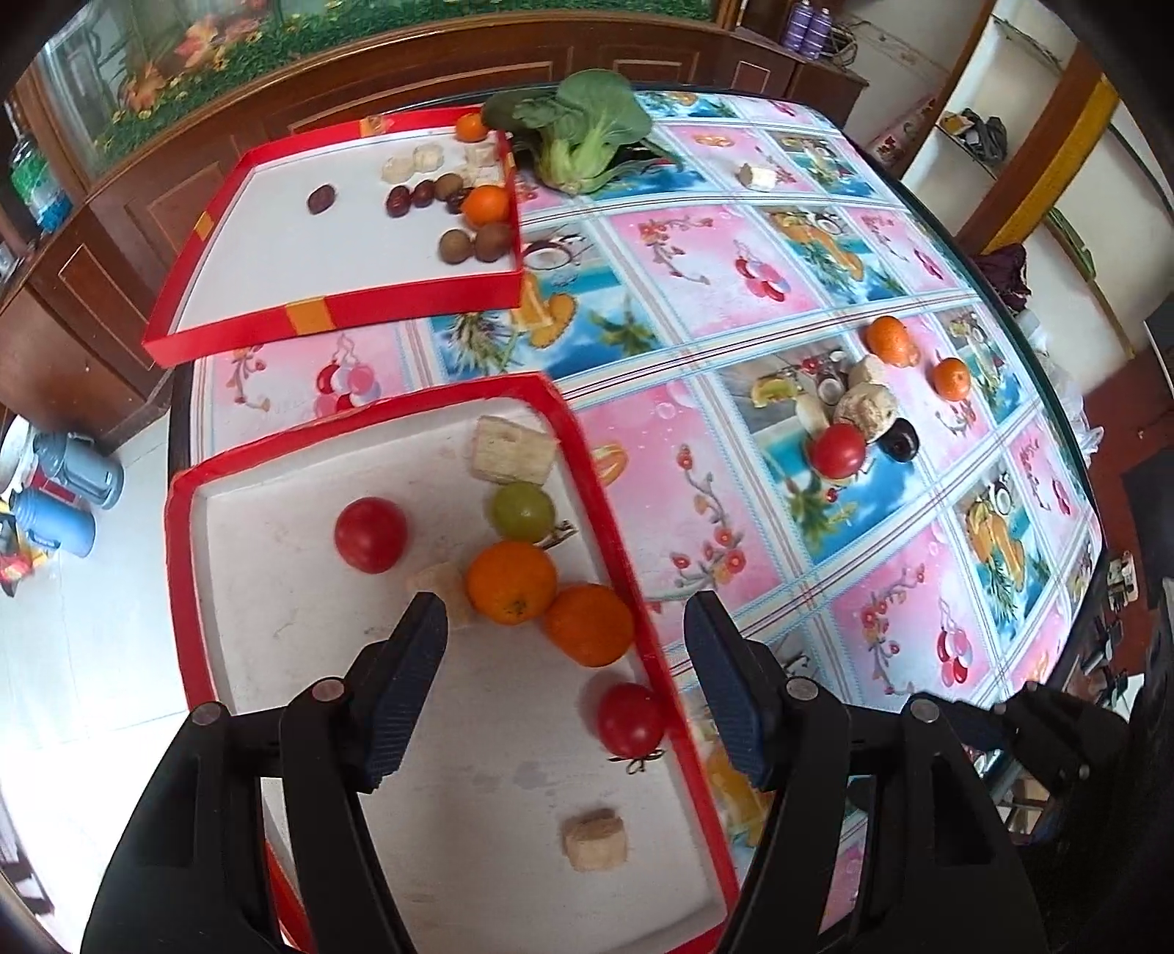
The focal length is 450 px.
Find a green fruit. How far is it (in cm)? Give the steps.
Pixel: (519, 511)
Edge pixels: (490, 512), (555, 512)
Apparent size = 555 - 490 = 65 px
Real size ≈ 2.8 cm
Distance = focal length · real size / apparent size = 450 · 2.8 / 65 = 19.4 cm
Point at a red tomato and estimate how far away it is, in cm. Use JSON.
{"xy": [629, 717], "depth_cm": 16.1}
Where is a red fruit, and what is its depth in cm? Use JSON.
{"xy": [837, 452], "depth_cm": 21.6}
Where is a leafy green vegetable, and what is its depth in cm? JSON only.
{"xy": [580, 120], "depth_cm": 24.7}
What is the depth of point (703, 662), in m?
0.099
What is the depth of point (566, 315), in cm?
25.8
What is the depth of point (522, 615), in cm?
17.0
